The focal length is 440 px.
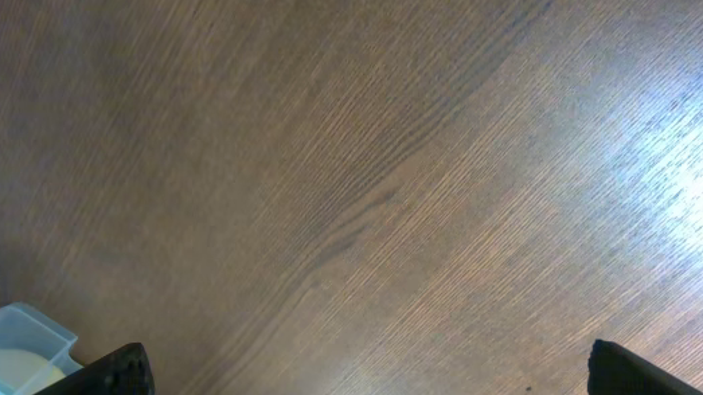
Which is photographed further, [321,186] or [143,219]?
[143,219]

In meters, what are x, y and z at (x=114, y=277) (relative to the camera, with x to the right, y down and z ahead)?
(-0.203, 0.069, 0.375)

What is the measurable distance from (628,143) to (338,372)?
28.4 cm

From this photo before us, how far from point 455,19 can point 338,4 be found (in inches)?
3.03

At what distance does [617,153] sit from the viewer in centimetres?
28.9

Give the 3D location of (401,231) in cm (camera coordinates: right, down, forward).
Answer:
(3.7, 2.6, 32.7)

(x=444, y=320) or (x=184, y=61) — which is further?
(x=444, y=320)

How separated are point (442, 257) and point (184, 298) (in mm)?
219

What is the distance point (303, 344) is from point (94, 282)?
0.190 meters

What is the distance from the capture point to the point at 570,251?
1.025 feet

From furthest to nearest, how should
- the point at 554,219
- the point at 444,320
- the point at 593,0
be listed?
1. the point at 444,320
2. the point at 554,219
3. the point at 593,0

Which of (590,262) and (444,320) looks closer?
(590,262)

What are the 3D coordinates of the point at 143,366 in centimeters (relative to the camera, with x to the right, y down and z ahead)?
(-4.6, 3.7, 9.6)

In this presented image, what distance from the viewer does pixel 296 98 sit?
12.23 inches

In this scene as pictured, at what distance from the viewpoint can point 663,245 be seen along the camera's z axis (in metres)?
0.301

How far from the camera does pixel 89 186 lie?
35.4 cm

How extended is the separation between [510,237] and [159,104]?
10.88 inches

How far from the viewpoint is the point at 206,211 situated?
34.5 cm

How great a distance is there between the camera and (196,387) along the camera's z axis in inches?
15.59

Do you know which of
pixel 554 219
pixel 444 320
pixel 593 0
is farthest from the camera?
pixel 444 320

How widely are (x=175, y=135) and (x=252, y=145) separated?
60 millimetres

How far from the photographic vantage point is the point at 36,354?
38.7 centimetres

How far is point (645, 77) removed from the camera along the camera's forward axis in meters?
0.274
